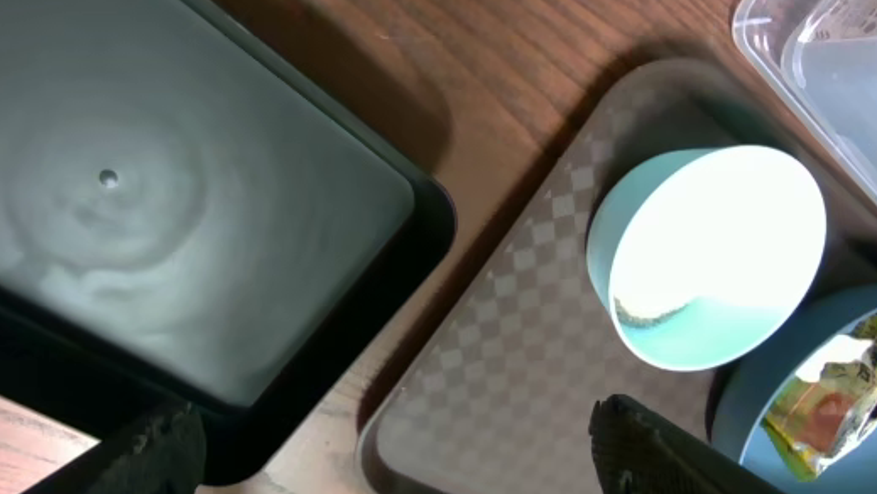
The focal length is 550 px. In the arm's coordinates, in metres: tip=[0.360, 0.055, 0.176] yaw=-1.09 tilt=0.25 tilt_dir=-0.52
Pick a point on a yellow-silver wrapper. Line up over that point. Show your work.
Yellow-silver wrapper: at (830, 408)
Where the gripper would land: (312, 182)
Offset right in the picture ~ 0.296 m
Offset up in the picture ~ -0.135 m
Picture right, in the arm's axes = (cos(yaw), sin(yaw)) = (cos(-1.09), sin(-1.09)) = (0.462, -0.887)
Picture up, in the arm's axes = (-sin(yaw), cos(yaw)) = (0.887, 0.462)
Move = offset right * picture right + offset up * picture up = 0.296 * (0.462, -0.887) + (-0.135) * (0.887, 0.462) = (0.017, -0.325) m
Target = tip + move = (0.360, 0.055) + (0.017, -0.325) = (0.377, -0.270) m
Distance to move = sqrt(0.017**2 + (-0.325)**2) = 0.325 m
Already lined up (within 0.02 m)? 0.325 >= 0.02, so no
